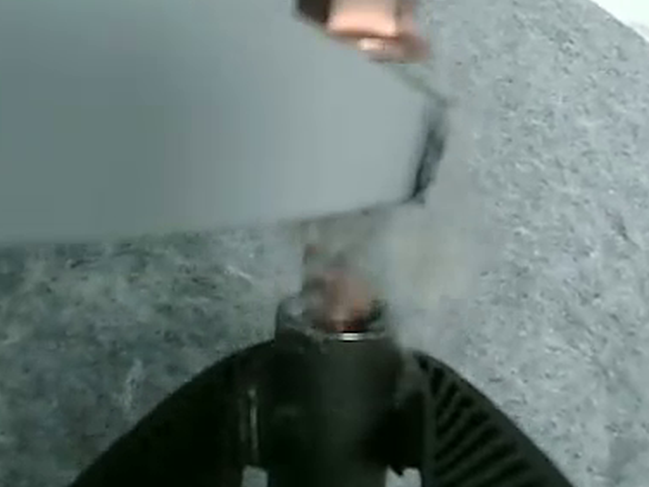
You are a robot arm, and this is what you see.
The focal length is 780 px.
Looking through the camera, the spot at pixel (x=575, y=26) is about 400 millimeters away.
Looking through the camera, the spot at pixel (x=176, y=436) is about 103 millimeters away.
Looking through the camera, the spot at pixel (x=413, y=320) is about 237 millimeters away.
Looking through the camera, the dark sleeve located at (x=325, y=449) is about 113 millimeters away.
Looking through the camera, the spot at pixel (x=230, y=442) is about 105 millimeters away.
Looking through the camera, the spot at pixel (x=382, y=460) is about 117 millimeters away.
